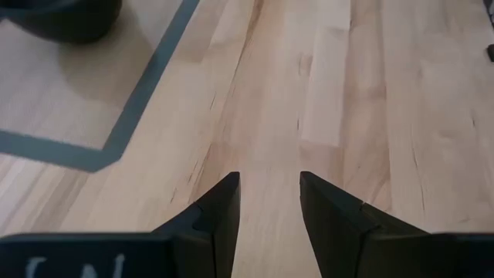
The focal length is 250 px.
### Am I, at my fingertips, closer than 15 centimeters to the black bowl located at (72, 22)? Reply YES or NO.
NO

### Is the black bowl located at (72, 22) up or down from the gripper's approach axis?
up

